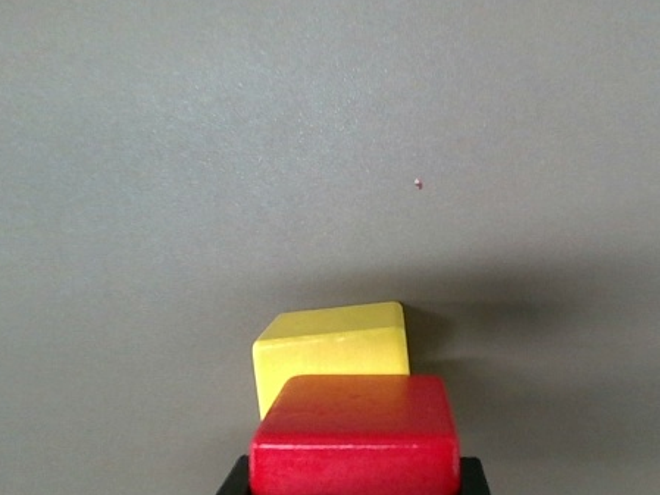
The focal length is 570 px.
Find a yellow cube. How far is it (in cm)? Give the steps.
Pixel: (332, 344)
Edge pixels: (254, 372), (404, 326)
Size in the image = √((404 − 254)² + (372 − 326)²) = 157 px
Physical size ≈ 5.0 cm
Distance = focal length × physical size / size in the image = 570 × 5.0 / 157 = 18.2 cm
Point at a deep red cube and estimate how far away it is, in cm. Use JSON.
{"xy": [354, 494], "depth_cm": 13.6}
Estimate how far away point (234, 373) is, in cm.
22.9
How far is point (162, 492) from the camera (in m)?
0.23
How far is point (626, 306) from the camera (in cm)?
22.8
